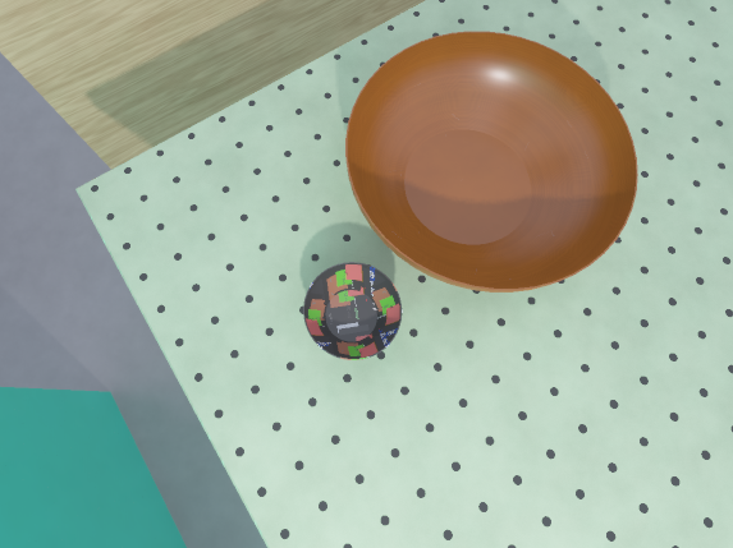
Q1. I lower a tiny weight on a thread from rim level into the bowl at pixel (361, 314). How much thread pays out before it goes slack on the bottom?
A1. Roughly 3.0 centimetres

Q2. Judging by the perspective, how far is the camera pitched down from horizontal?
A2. Roughly 75°

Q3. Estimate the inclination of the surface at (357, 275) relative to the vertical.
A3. Roughly 32°

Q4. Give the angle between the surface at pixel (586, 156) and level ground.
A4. Roughly 48°

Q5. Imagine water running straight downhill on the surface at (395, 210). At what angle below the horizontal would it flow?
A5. Roughly 33°

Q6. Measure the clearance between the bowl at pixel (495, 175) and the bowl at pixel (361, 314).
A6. Roughly 2.2 centimetres

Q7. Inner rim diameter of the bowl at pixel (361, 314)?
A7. Roughly 8.3 centimetres

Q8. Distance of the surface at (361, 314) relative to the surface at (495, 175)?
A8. Roughly 20.0 centimetres

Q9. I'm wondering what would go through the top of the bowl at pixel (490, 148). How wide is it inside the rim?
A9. Roughly 24.9 centimetres

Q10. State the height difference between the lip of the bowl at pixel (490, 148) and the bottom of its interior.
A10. Roughly 7.4 centimetres

